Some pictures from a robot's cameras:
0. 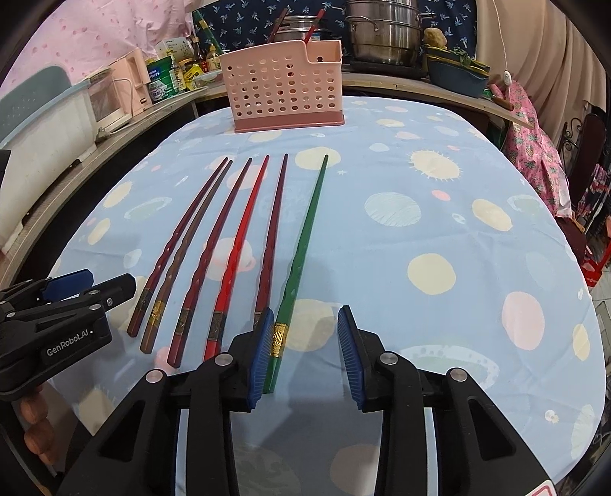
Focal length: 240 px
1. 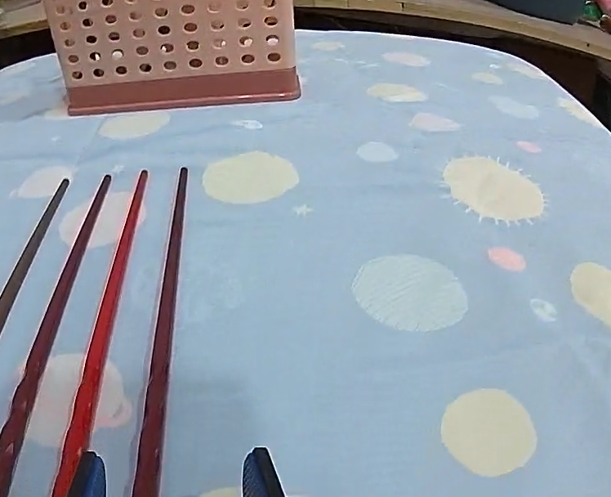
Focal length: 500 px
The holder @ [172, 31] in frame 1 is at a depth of 34 centimeters.
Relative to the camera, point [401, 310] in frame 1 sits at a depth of 20 centimeters.
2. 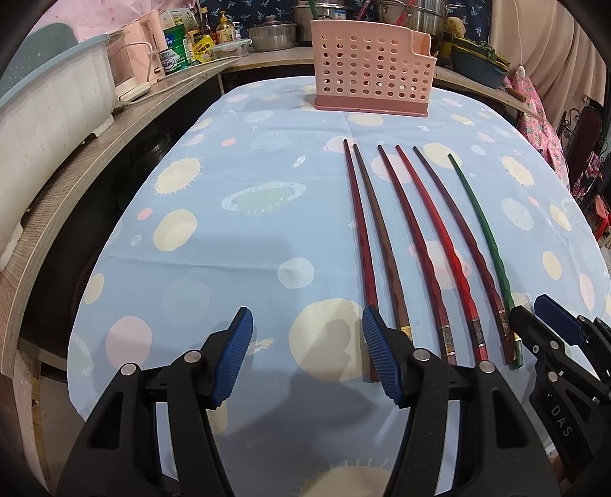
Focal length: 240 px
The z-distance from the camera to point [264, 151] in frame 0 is 28 centimeters.
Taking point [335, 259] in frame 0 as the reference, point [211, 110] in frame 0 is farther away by 48 centimeters.
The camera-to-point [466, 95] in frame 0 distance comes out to 51 centimeters.
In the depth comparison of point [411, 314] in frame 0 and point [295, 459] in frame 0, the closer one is point [295, 459] in frame 0.
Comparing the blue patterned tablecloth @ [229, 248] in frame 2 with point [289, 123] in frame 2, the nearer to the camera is the blue patterned tablecloth @ [229, 248] in frame 2.
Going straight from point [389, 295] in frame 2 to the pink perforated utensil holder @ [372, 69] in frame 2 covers 30 centimeters.
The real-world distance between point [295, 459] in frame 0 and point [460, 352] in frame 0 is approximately 11 centimeters.
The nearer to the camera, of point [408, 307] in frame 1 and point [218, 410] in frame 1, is point [218, 410] in frame 1.
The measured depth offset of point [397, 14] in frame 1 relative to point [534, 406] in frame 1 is 46 centimeters.
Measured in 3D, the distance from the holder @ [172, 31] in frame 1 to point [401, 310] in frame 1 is 26 centimeters.
